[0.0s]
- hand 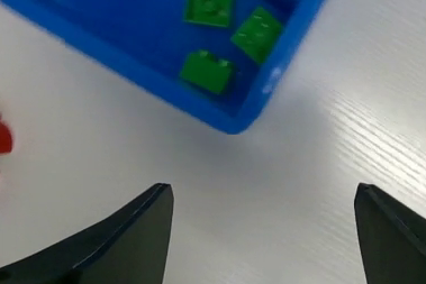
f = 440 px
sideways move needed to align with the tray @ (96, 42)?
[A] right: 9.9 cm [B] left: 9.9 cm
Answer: [B] left: 9.9 cm
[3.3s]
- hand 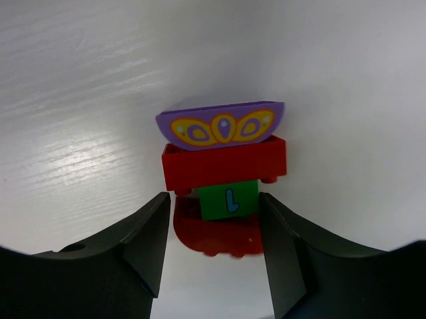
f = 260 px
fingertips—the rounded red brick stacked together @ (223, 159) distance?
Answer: 3.0 cm.
